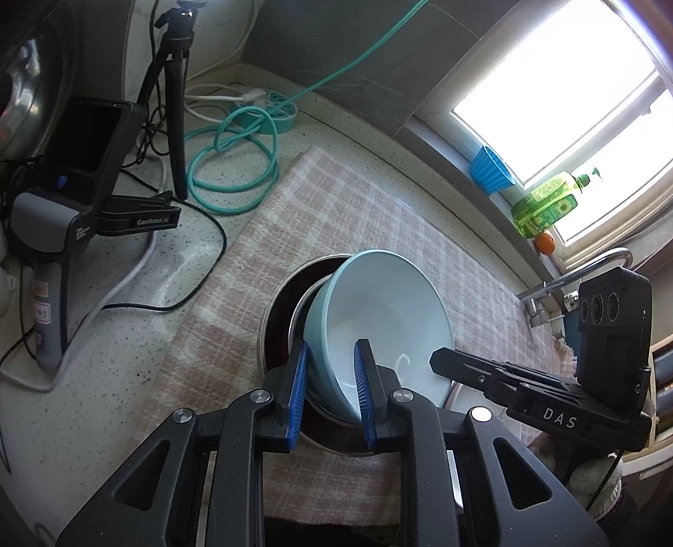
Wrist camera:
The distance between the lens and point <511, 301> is 449 millimetres.
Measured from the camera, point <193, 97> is 229 millimetres away.
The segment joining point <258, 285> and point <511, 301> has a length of 498 millimetres.
